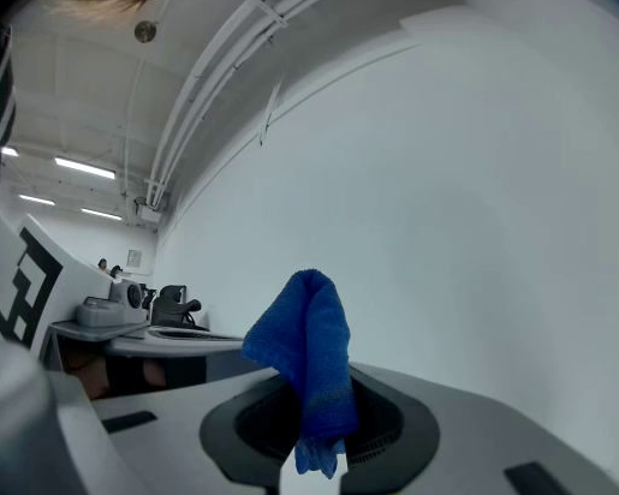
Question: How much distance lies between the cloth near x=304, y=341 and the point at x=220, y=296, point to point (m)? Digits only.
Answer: 0.957

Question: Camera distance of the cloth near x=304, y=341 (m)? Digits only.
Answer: 0.090

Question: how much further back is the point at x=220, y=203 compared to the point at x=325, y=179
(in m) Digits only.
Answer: 0.591

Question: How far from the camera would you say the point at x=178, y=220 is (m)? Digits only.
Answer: 2.149

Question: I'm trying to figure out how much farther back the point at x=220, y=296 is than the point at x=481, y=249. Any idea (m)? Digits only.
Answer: 0.634

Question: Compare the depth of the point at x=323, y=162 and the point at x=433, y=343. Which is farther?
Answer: point at x=323, y=162

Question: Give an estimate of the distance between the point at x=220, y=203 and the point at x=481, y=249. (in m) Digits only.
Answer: 1.333

